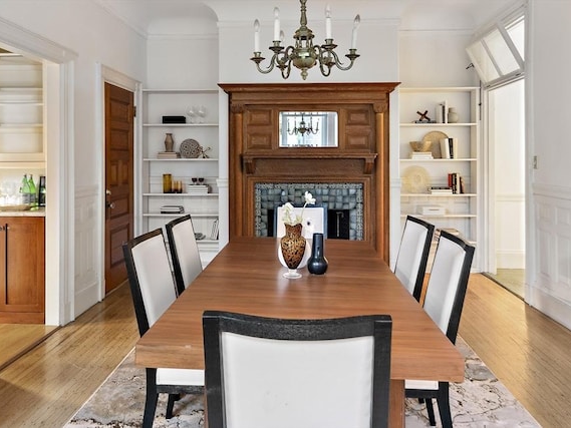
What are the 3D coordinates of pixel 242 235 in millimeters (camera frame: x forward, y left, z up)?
(5397, 464, -226)

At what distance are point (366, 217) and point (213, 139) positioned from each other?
206 centimetres

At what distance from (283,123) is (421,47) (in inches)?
74.8

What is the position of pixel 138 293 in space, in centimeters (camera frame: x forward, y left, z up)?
(198, 58, -31)

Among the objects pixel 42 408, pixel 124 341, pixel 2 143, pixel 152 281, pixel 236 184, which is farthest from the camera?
pixel 236 184

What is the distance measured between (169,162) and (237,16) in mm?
1870

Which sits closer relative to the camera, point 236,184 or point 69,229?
point 69,229

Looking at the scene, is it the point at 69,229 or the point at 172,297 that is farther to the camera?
the point at 69,229

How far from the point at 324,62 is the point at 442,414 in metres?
2.01

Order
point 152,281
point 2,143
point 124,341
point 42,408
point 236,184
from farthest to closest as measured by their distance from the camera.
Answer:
point 236,184, point 2,143, point 124,341, point 42,408, point 152,281

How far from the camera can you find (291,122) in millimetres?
5375

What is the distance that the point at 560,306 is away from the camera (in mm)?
3878

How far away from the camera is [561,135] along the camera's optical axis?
3839 mm

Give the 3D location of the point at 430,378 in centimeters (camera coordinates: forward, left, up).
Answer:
(132, -38, -43)

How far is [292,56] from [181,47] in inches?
137

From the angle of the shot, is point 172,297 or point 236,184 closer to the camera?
point 172,297

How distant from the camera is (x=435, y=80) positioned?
579 centimetres

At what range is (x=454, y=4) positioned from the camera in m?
5.28

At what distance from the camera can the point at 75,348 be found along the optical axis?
340 cm

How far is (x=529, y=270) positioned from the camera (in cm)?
443

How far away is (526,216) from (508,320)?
3.39ft

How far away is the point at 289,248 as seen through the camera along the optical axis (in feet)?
7.62

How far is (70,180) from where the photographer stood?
3999 mm
